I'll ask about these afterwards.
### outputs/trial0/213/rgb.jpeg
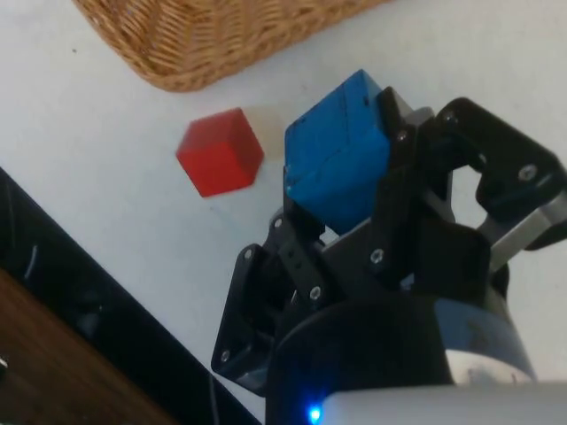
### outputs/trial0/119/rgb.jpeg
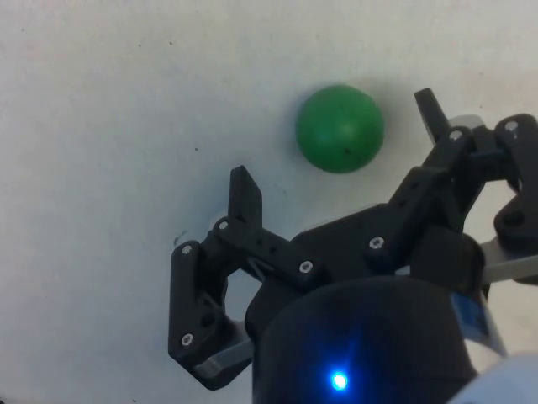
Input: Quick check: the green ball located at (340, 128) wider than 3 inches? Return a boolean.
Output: False
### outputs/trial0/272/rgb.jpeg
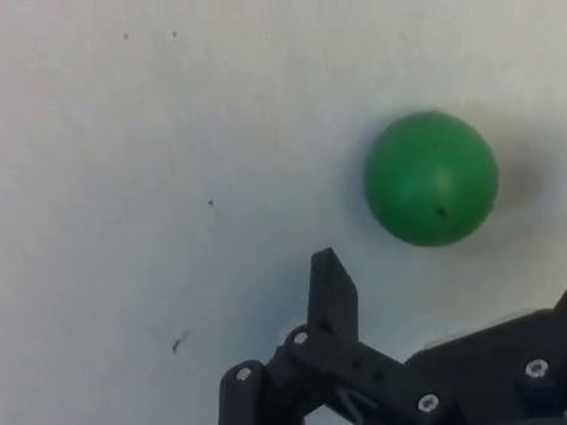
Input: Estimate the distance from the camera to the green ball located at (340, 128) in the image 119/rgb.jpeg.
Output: Approx. 9 inches.
